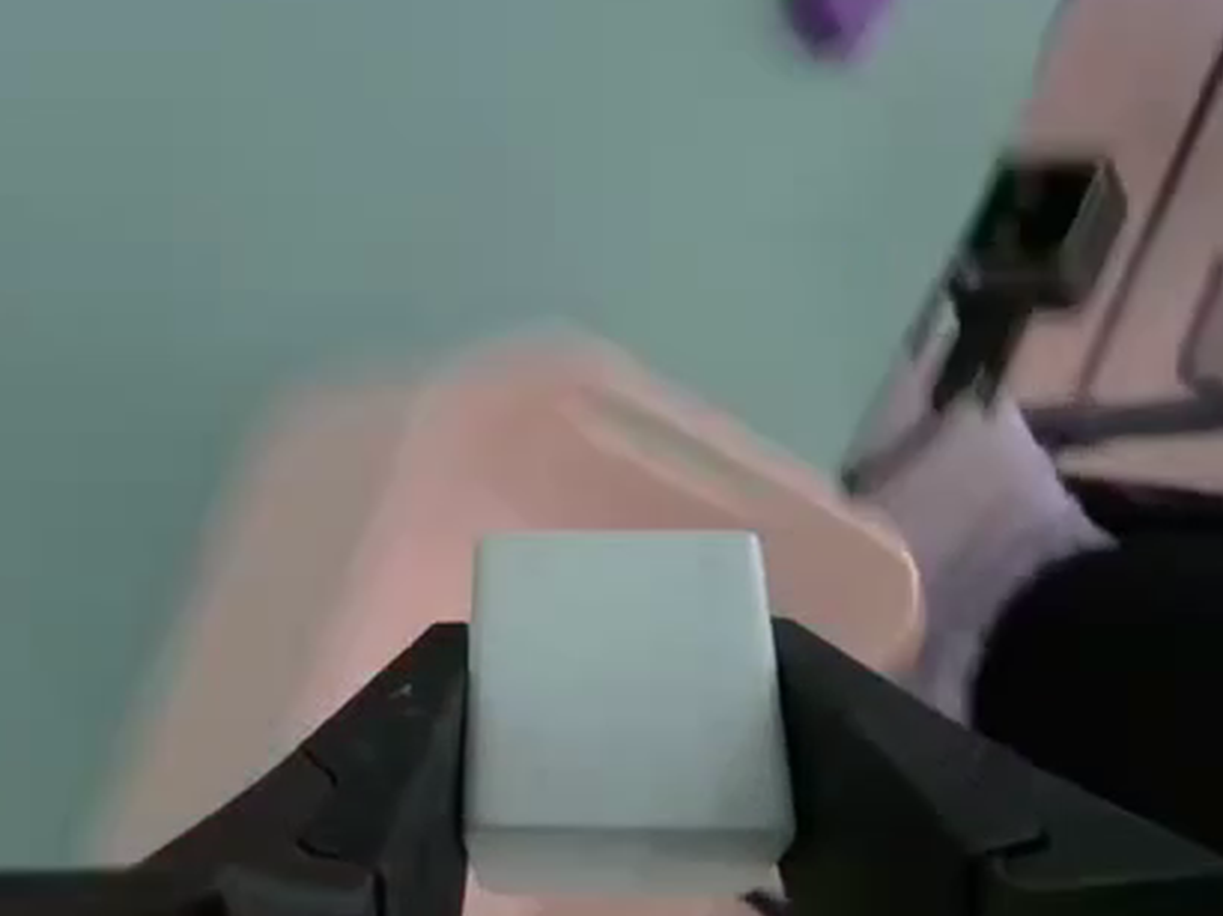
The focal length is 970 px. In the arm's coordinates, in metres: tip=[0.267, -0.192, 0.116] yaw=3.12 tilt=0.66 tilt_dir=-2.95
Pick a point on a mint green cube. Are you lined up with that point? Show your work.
Mint green cube: pixel (624, 672)
Going straight down, the gripper lands at: (205, 490)
Offset right in the picture ~ -0.010 m (measured parallel to the ground, though from here the point appears right of the landing spot)
Offset up in the picture ~ 0.007 m (measured parallel to the ground, though from here the point appears below the landing spot)
Picture right, in the arm's axes = (cos(yaw), sin(yaw)) = (cos(3.12), sin(3.12)) = (-1.000, 0.022)
Picture up, in the arm's axes = (-sin(yaw), cos(yaw)) = (-0.022, -1.000)
Move = offset right * picture right + offset up * picture up = -0.010 * (-1.000, 0.022) + 0.007 * (-0.022, -1.000) = (0.010, -0.007) m
Target = tip + move = (0.267, -0.192) + (0.010, -0.007) = (0.277, -0.199) m
Length of the move = sqrt(0.010**2 + (-0.007)**2) = 0.012 m
Lined up (within 0.02 m)? 0.012 < 0.02, so yes
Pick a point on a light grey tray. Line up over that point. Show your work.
Light grey tray: pixel (451, 523)
Going straight down, the gripper lands at: (205, 490)
Offset right in the picture ~ 0.058 m
Offset up in the picture ~ -0.015 m
Picture right, in the arm's axes = (cos(yaw), sin(yaw)) = (cos(3.12), sin(3.12)) = (-1.000, 0.022)
Picture up, in the arm's axes = (-sin(yaw), cos(yaw)) = (-0.022, -1.000)
Move = offset right * picture right + offset up * picture up = 0.058 * (-1.000, 0.022) + (-0.015) * (-0.022, -1.000) = (-0.058, 0.016) m
Target = tip + move = (0.267, -0.192) + (-0.058, 0.016) = (0.209, -0.176) m
Length of the move = sqrt((-0.058)**2 + 0.016**2) = 0.060 m
Lined up to begin with (within 0.02 m)? 0.060 >= 0.02, so no
